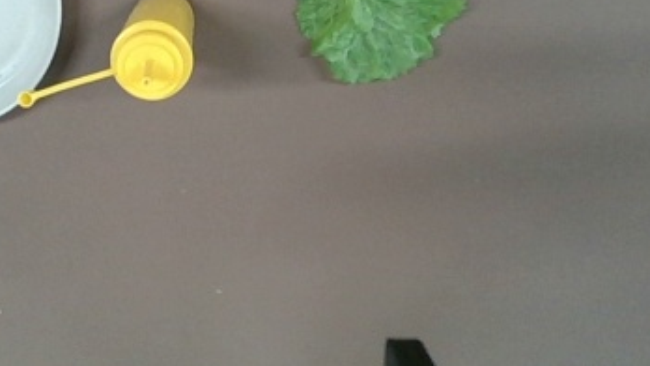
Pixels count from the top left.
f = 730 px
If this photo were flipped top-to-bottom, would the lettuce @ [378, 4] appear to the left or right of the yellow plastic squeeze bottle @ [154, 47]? right
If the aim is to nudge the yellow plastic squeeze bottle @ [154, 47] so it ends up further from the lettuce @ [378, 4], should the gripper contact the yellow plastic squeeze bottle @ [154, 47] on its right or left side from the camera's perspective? right
